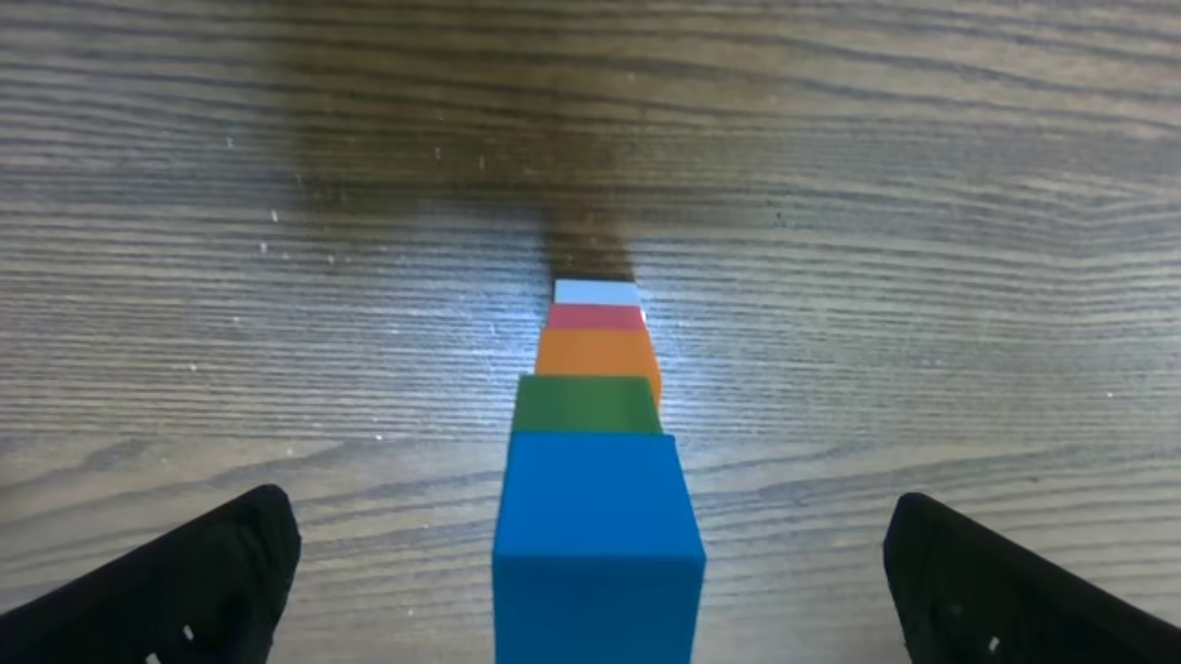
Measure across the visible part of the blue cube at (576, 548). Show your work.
Actual size ≈ 2.7 cm
Edges: (495, 548), (702, 548)
Apparent size = 702 - 495 = 207 px
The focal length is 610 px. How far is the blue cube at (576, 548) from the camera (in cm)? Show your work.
Distance = focal length * actual size / apparent size = 610 * 2.7 / 207 = 8.0 cm
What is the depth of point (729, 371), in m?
0.207
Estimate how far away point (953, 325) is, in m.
0.203
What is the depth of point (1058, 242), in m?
0.193
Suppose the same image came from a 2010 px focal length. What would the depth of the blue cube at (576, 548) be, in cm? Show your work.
Distance = focal length * actual size / apparent size = 2010 * 2.7 / 207 = 26.2 cm
